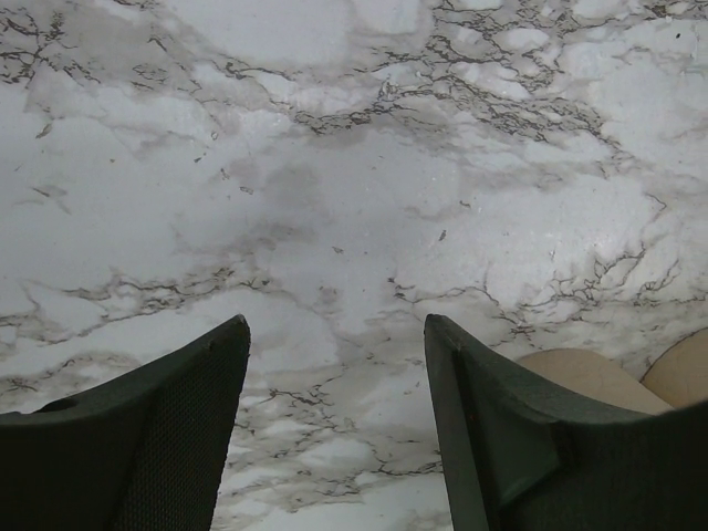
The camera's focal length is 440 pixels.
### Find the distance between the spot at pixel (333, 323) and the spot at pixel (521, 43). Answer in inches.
7 in.

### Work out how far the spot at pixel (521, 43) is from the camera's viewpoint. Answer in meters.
0.20 m.

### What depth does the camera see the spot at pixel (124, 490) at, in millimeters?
68 mm.

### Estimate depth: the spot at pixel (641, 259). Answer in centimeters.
25 cm.

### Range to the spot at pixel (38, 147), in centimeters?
19 cm.

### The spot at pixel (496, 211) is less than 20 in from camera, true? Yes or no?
Yes.

